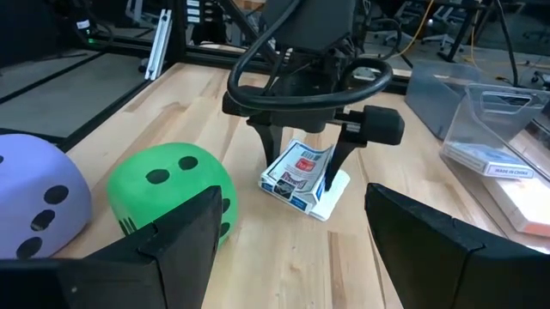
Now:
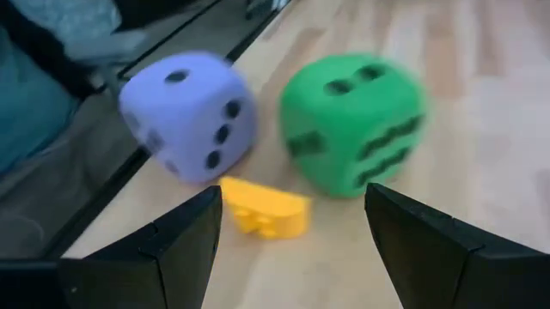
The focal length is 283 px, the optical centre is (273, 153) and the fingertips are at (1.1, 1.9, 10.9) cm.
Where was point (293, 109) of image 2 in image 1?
[115, 196]
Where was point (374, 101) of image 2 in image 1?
[182, 190]
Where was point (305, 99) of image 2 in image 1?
[123, 188]
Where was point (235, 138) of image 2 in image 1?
[61, 222]
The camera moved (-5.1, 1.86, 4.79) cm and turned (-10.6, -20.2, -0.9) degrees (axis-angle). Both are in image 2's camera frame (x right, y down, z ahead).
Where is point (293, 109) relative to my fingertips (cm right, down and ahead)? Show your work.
Match in image 1: (115, 196)
Lens distortion: small
Corrected for the turn = (115, 196) rotated by (10.6, 20.2, 0.9) degrees = (229, 139)
Shift in x = 229 − 293 = -64 px
Pixels from centre = 229 − 273 = -44 px
Depth = (focal length × move right − pixels from centre × move ahead) ÷ shift = (283 × (-5.1) − (-44) × 4.79) ÷ (-64) = (-1443.3 − (-210.76)) ÷ (-64) = -1232.54 ÷ (-64) = 19.3 cm
Right of the camera = (x − centre x) × depth ÷ focal length = (293 − 273) × 19.3 ÷ 283 = 1.4 cm
Down from the camera = (y − centre y) × depth ÷ focal length = (109 − 153) × 19.3 ÷ 283 = -3.0 cm
From the fingertips = (right, down, depth) − fingertips = (1.4, -3.0, 19.3) − (1.1, 1.9, 10.9) = (0.3, -4.9, 8.4) cm
Between the fingers? no
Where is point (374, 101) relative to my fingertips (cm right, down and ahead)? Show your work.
Match in image 1: (182, 190)
Lens distortion: small
Corrected for the turn = (182, 190) rotated by (10.6, 20.2, 0.9) degrees = (285, 136)
Shift in x = 285 − 374 = -89 px
Pixels from centre = 285 − 273 = 12 px
Depth = (focal length × move right − pixels from centre × move ahead) ÷ shift = (283 × (-5.1) − 12 × 4.79) ÷ (-89) = (-1443.3 − 57.48) ÷ (-89) = -1500.78 ÷ (-89) = 16.9 cm
Right of the camera = (x − centre x) × depth ÷ focal length = (374 − 273) × 16.9 ÷ 283 = 6.0 cm
Down from the camera = (y − centre y) × depth ÷ focal length = (101 − 153) × 16.9 ÷ 283 = -3.1 cm
From the fingertips = (right, down, depth) − fingertips = (6.0, -3.1, 16.9) − (1.1, 1.9, 10.9) = (4.9, -5.0, 6.0) cm
Between the fingers? no
